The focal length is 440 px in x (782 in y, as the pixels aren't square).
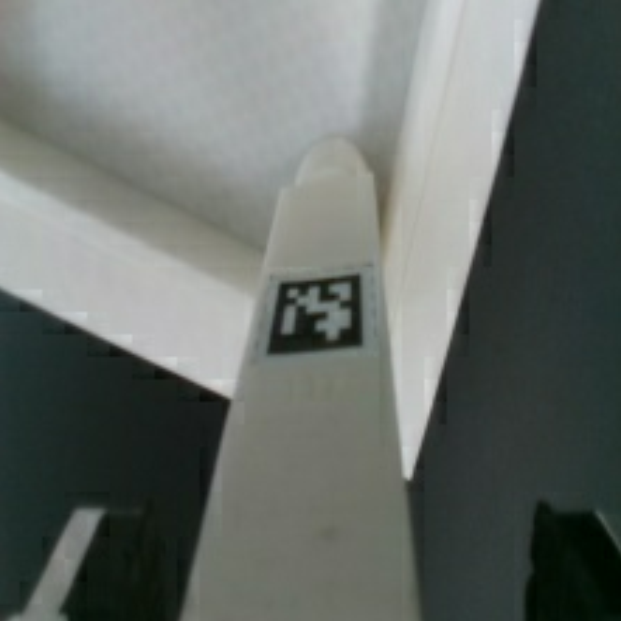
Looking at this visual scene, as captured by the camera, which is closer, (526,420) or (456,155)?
(456,155)

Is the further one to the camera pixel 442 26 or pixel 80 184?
pixel 80 184

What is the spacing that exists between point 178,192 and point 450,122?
0.110m

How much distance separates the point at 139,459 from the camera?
0.735ft

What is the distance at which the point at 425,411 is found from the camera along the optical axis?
0.566 ft

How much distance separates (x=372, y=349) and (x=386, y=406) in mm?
11

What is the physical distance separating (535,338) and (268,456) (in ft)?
0.511

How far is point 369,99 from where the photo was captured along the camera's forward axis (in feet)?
0.564

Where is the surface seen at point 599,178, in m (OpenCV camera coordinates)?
(0.114, -0.029, 0.173)

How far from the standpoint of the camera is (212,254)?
17.9cm

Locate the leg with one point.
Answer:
(321,391)

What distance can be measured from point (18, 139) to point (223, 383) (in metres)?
0.102

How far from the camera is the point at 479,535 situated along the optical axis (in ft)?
0.721

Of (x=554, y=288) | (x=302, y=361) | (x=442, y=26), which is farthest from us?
(x=554, y=288)

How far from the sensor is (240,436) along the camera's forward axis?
80 mm

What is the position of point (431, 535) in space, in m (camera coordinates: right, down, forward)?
(0.061, 0.063, 0.222)

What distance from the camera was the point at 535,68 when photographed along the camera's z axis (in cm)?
16.5

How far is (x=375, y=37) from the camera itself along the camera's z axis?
166 mm
